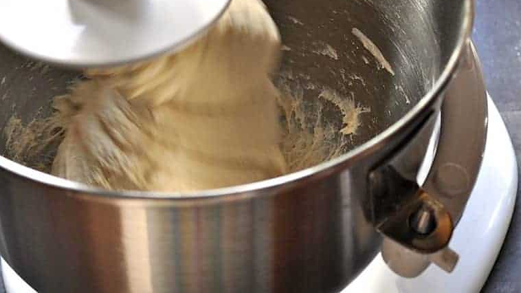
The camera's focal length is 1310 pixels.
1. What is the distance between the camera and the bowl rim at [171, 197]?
45.4cm.
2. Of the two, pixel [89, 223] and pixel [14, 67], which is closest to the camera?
Pixel [89, 223], it seems.
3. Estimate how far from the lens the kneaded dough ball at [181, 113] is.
61.4cm from the camera.
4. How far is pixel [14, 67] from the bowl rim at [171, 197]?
Around 20.9cm, point to point.
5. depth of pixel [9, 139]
That's 65.0cm.
